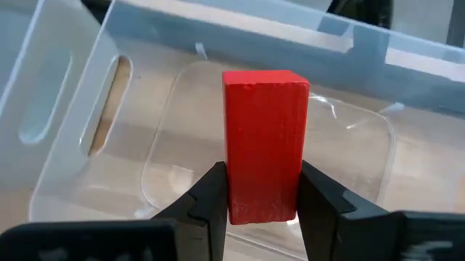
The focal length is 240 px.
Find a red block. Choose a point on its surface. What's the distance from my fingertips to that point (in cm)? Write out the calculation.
Where the fingertips would meet: at (259, 170), depth ≈ 10.9 cm
Red block: at (265, 124), depth ≈ 8.4 cm
Forward = object depth - fingertip depth = 8.4 - 10.9 = -2.5 cm
Right of the fingertips ≈ 0.0 cm
Down from the fingertips ≈ -2.1 cm
Straight-line distance = √(forward² + right² + down²) = √((-2.5)² + 0.0² + (-2.1)²) = 3.3 cm
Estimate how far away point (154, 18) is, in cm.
18.6
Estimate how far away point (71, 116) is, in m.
0.157
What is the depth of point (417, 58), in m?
0.186
